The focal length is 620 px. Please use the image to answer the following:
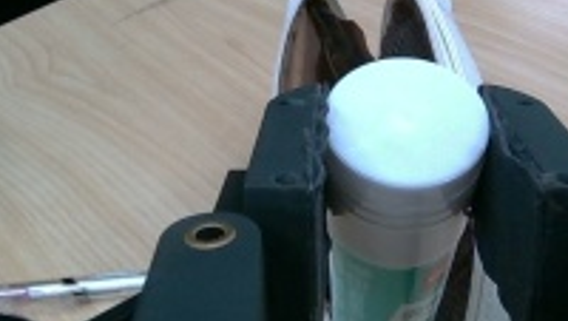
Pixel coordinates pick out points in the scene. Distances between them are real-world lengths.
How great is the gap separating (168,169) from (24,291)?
0.098 m

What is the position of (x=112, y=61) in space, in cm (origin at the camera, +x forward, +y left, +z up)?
(45.7, 12.3, 7.3)

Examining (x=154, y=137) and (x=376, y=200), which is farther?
(x=154, y=137)

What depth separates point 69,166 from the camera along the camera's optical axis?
383 millimetres

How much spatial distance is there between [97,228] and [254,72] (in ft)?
0.486

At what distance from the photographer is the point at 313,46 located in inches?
12.04

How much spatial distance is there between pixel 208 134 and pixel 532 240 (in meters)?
0.323

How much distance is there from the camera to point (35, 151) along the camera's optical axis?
0.397m

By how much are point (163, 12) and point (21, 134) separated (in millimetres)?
149

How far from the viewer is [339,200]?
0.319ft

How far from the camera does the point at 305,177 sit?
0.251 feet

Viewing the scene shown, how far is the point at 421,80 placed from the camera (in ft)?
0.322

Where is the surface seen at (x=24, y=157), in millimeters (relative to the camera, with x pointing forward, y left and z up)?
(394, 156, 3)

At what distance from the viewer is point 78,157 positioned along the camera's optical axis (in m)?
0.388

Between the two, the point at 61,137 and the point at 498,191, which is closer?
the point at 498,191

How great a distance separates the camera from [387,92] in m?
0.097

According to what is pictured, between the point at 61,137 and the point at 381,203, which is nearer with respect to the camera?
the point at 381,203
